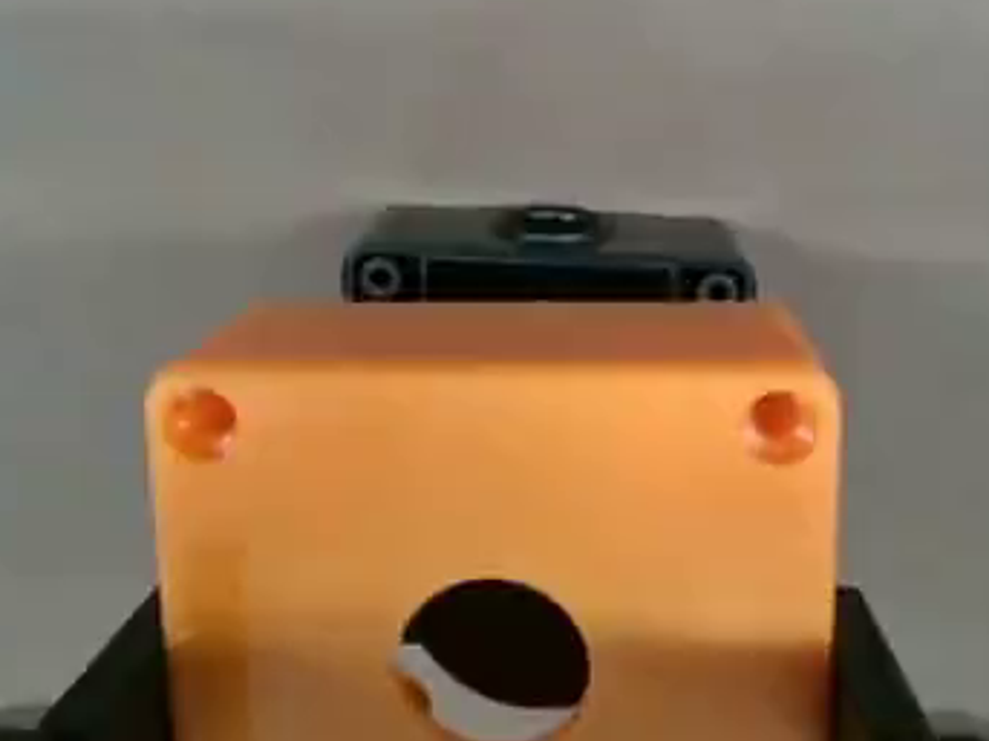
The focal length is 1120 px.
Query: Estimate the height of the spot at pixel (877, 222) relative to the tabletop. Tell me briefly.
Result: It's 0.0 cm up.
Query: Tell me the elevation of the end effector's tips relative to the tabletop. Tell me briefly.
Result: The drop is 7.4 cm.
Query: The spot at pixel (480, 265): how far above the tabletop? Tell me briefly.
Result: It's 3.4 cm up.
